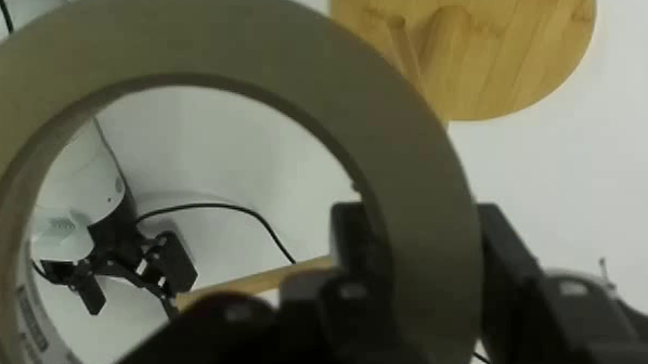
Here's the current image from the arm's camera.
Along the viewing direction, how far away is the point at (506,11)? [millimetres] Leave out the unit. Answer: 490
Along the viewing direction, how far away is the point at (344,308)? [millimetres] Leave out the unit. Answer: 124
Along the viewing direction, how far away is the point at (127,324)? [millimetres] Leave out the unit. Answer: 864
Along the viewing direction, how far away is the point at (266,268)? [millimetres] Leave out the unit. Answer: 761
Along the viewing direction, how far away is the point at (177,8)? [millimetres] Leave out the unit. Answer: 139
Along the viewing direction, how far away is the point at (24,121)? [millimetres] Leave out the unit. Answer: 144
